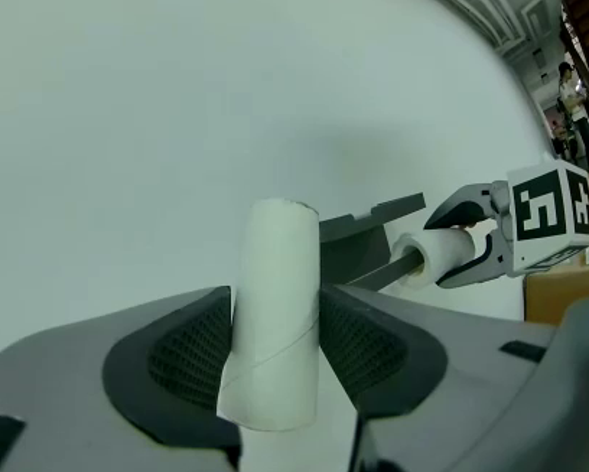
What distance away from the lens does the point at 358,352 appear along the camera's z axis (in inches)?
3.75

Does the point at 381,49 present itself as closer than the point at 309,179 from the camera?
No

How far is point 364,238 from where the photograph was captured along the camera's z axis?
33.8cm

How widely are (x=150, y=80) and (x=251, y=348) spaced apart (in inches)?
14.41

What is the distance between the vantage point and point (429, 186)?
44.5 centimetres

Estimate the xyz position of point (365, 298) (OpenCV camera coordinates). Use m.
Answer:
(0.034, 0.030, 0.106)

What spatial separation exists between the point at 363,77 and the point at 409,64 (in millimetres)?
279

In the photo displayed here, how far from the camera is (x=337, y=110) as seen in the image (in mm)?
353

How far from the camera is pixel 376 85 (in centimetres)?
41.3

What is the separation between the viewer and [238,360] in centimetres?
11.3

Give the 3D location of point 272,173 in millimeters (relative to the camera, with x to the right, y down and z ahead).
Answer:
(-31, -87, 295)

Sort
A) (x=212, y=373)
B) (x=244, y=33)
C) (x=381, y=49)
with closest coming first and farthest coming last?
(x=212, y=373), (x=244, y=33), (x=381, y=49)

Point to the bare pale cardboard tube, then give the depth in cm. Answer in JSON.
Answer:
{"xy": [277, 300], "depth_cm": 11.3}

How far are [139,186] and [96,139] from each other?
3.92 inches

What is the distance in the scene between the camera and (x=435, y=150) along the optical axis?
475mm

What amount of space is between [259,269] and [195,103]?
0.922 ft

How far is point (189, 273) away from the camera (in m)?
0.25

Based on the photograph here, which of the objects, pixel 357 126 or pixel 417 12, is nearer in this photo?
pixel 357 126
